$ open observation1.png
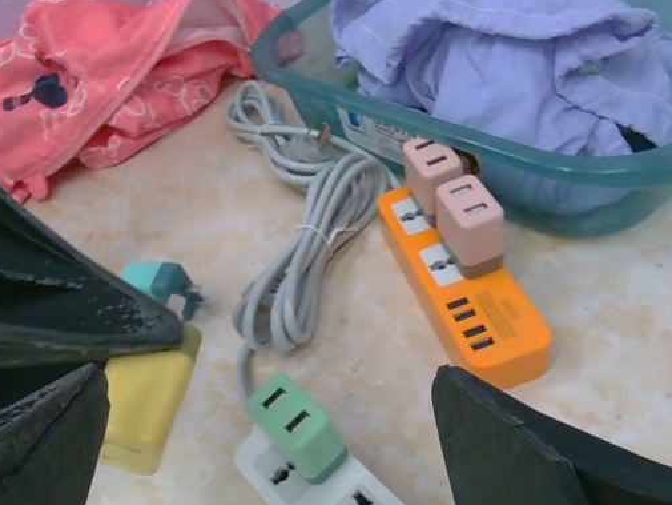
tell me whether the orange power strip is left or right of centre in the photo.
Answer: right
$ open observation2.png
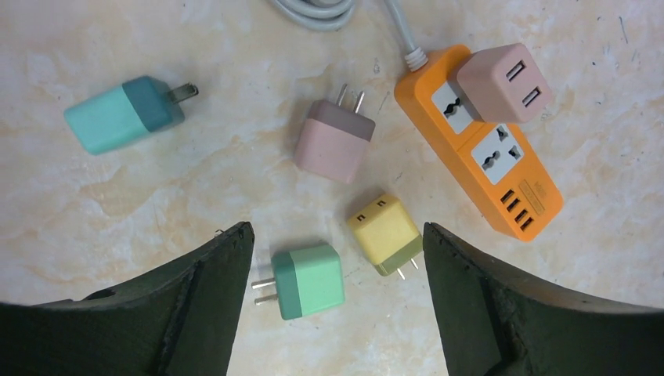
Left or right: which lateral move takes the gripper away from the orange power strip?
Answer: left
